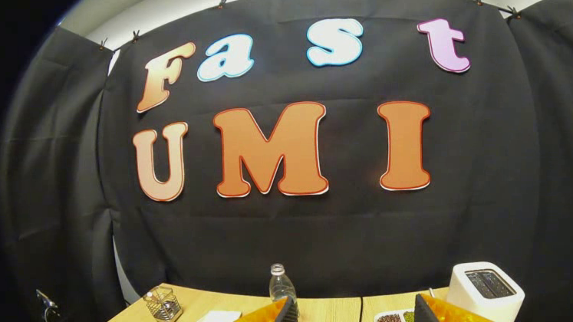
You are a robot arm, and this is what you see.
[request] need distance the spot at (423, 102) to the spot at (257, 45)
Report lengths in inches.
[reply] 23.9 in
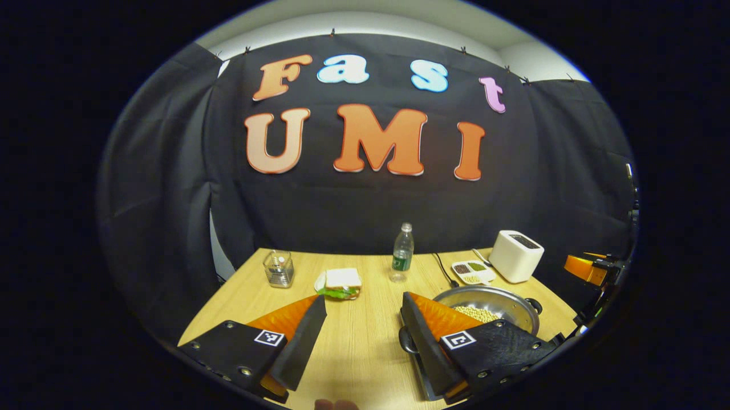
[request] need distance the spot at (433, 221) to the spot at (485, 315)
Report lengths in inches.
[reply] 20.9 in
